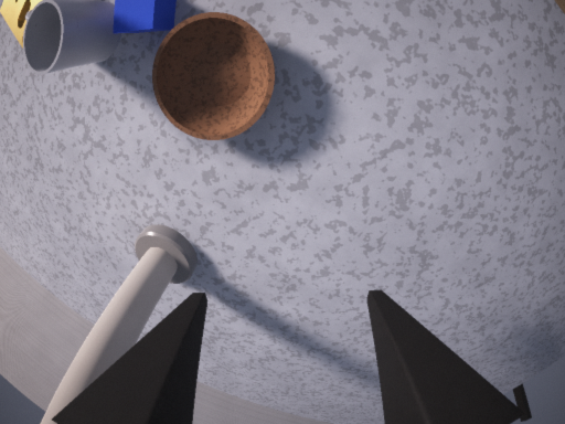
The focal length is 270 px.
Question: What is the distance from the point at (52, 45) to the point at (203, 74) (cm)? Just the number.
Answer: 17.6

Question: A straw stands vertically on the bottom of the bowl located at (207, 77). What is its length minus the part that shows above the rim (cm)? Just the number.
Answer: 2.6

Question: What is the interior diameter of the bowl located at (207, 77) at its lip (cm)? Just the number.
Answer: 10.0

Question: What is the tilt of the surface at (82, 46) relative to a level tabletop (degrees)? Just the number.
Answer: 90

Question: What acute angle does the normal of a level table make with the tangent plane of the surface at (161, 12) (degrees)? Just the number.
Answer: 0

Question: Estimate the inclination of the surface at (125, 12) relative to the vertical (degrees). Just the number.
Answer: 90

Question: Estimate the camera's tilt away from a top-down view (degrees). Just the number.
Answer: 33

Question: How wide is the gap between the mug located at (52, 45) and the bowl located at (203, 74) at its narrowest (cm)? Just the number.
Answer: 6.9

